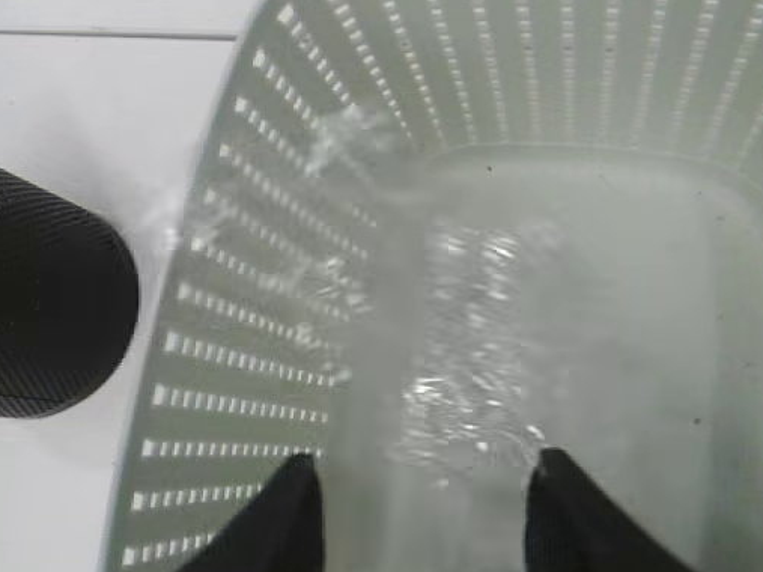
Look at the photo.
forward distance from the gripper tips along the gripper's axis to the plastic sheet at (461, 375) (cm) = 10
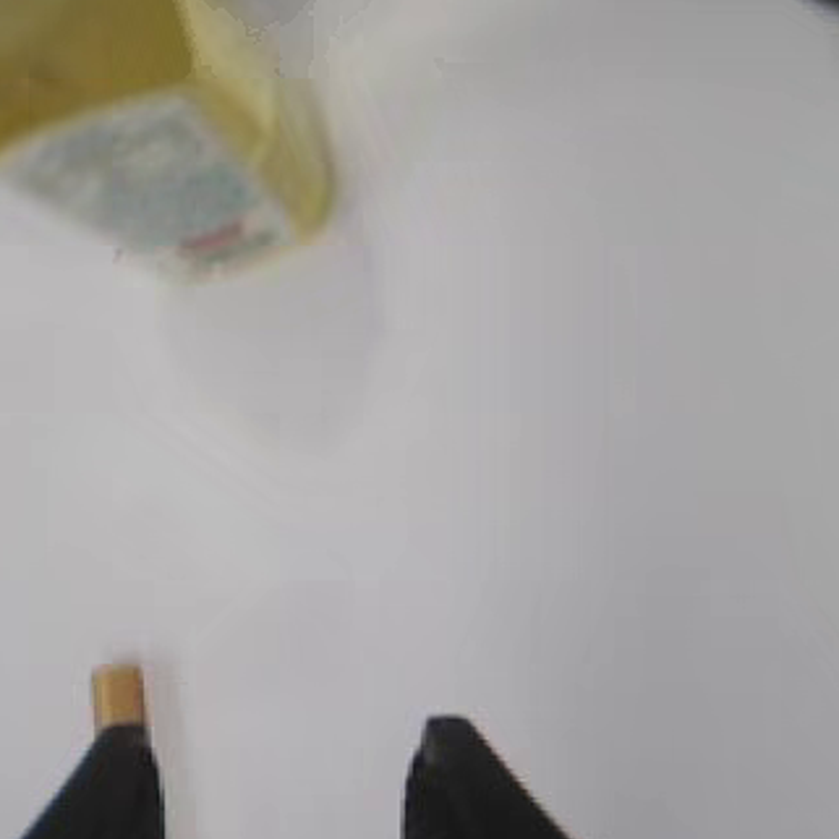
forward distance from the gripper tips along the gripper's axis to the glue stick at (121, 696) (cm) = 20
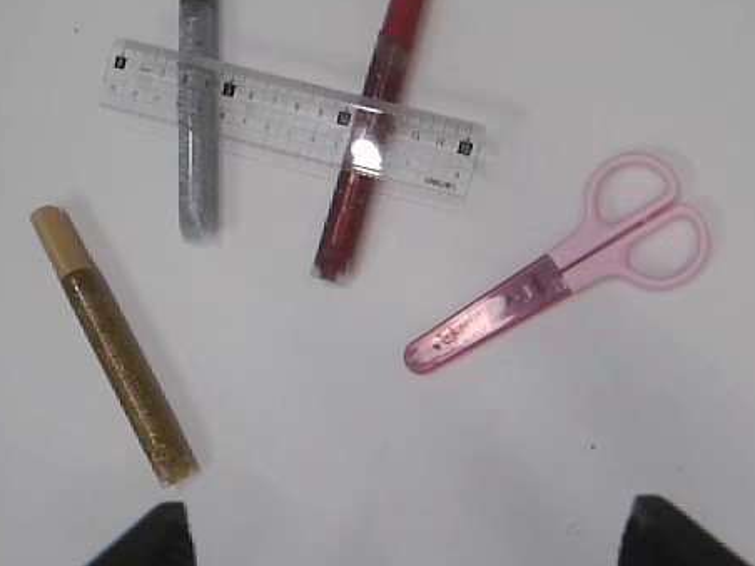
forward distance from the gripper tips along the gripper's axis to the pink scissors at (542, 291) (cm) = 19
